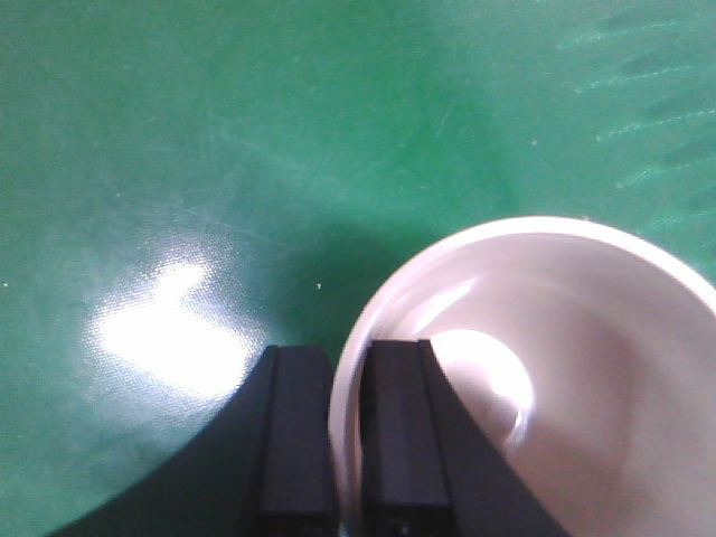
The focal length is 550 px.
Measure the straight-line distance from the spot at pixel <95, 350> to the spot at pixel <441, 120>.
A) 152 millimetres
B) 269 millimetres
A
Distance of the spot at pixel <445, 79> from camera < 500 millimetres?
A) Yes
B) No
A
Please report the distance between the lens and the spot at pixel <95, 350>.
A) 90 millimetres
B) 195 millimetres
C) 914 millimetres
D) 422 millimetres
B
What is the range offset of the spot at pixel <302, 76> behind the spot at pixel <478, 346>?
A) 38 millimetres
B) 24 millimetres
A
